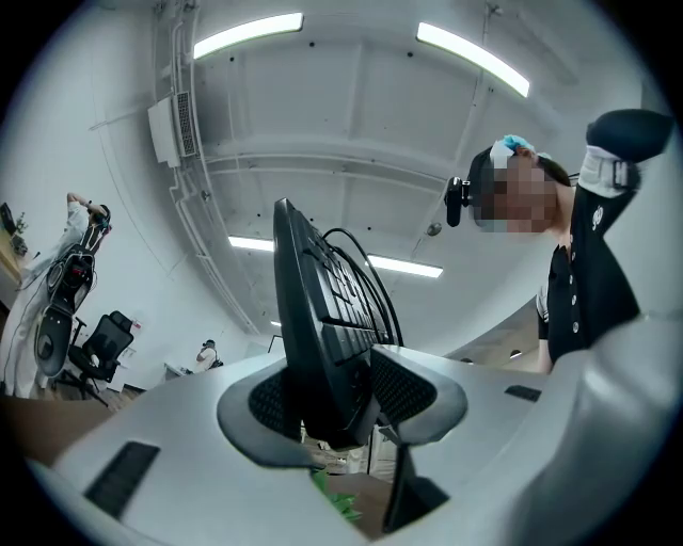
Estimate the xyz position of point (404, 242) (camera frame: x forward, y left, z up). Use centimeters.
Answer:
(294.3, -127.7, 51.7)

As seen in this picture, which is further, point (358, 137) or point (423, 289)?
point (423, 289)

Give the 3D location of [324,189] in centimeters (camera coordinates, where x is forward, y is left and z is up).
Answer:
(239.8, 20.9, 127.1)

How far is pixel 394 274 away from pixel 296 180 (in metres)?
2.722

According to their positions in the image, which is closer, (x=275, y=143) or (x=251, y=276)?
(x=275, y=143)

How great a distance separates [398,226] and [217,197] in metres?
3.512

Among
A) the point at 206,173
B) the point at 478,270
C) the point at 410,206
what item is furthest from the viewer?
the point at 478,270

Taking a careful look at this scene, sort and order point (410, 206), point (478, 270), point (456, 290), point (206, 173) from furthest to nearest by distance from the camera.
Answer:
point (456, 290) → point (478, 270) → point (410, 206) → point (206, 173)

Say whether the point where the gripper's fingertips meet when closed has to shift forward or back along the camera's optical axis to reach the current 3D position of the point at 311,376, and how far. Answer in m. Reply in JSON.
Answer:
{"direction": "back", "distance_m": 0.029}

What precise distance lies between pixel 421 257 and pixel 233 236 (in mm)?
3420

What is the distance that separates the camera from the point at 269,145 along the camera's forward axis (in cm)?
180.7

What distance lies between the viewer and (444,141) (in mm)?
1537

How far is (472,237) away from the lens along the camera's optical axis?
2.480 m

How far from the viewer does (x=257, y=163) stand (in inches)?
80.56

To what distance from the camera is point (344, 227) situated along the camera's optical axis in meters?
2.913

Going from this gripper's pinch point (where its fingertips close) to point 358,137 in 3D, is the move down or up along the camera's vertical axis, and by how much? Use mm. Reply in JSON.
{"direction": "up", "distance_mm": 1732}

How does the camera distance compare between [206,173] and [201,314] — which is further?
[201,314]

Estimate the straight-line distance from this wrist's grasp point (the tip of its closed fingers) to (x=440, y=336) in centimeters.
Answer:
567.5

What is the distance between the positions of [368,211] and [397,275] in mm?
1667

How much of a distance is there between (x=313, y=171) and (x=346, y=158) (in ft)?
1.595

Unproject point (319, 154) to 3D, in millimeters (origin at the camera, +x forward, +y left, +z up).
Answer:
(1863, 244, 1525)

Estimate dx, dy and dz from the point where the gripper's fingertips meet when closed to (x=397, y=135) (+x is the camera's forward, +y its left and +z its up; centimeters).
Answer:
(151.3, -73.7, 173.5)

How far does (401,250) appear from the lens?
3.087m

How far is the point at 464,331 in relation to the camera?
3.421m

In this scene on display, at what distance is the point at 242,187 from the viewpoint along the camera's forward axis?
2.435 m

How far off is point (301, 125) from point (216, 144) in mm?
1382

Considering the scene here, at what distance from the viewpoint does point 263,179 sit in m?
2.328
